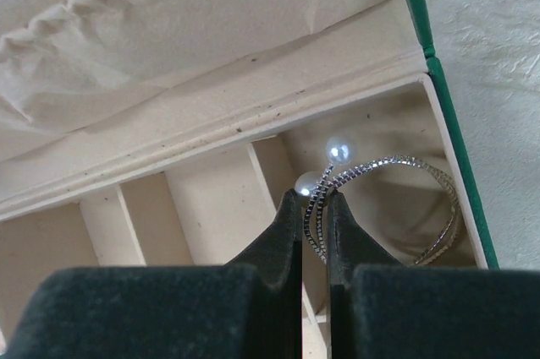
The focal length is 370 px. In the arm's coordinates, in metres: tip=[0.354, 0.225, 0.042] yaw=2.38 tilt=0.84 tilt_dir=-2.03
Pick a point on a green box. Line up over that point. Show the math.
Green box: pixel (449, 122)
Going straight down, the gripper lands at: (336, 187)
Offset right in the picture ≈ 0.050 m
Offset up in the picture ≈ 0.031 m
Picture right, in the arm's axes = (cos(yaw), sin(yaw)) = (cos(2.38), sin(2.38)) = (-0.724, 0.690)
Picture up, in the arm's axes = (-sin(yaw), cos(yaw)) = (-0.690, -0.724)
Move = offset right × picture right + offset up × picture up = 0.050 × (-0.724, 0.690) + 0.031 × (-0.690, -0.724) = (-0.058, 0.012) m
Goal = tip + move = (0.354, 0.225) + (-0.058, 0.012) = (0.296, 0.237) m
Distance to move = √((-0.058)² + 0.012²) = 0.059 m
Lined up before moving (within 0.02 m)? 0.059 ≥ 0.02, so no
